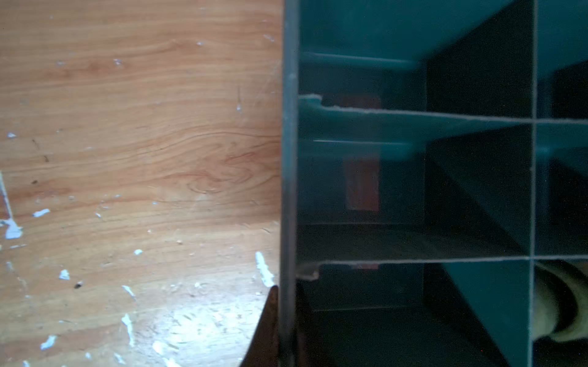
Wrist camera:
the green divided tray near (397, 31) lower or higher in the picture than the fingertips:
higher
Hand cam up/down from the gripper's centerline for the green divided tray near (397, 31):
up
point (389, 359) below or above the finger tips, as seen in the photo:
below
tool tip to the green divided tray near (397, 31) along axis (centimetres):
8.7
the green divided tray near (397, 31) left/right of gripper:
right
